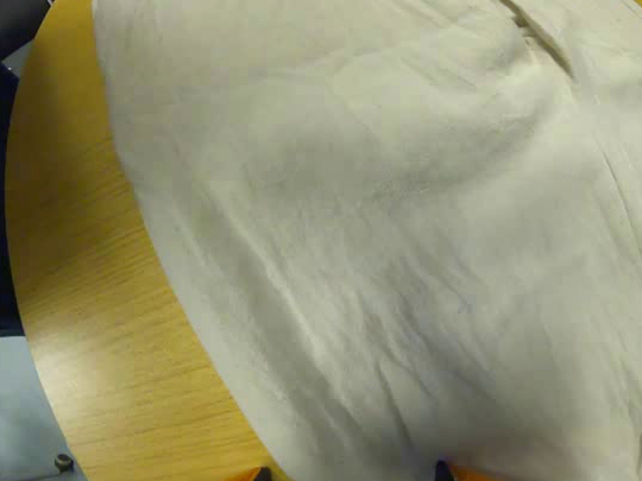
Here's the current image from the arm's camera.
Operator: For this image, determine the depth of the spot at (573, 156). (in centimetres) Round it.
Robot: 13
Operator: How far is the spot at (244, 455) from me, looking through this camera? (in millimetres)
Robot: 119
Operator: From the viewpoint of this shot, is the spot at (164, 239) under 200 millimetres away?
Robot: yes
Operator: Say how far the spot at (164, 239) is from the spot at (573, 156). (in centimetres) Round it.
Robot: 17
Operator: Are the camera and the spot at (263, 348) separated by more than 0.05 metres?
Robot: yes
